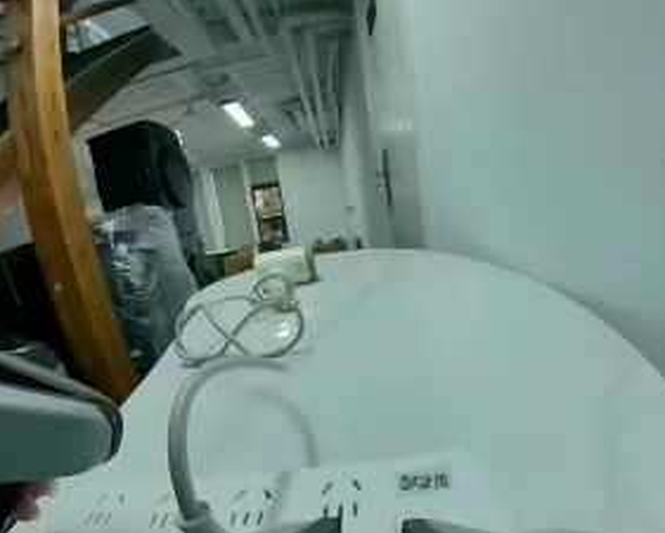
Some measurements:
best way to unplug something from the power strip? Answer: Grip the plug body, don't pull the cord.
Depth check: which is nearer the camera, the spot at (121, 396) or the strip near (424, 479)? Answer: The strip near (424, 479).
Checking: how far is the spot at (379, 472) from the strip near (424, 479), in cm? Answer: 2.1 cm.
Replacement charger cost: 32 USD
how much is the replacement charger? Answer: The replacement charger costs 32 USD.
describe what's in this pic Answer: A white rounded table holds a power strip and a charger with a looped cable, with a wooden post, a black box-shaped object and ceiling lights in the room behind.
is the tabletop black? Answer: No, it's white.
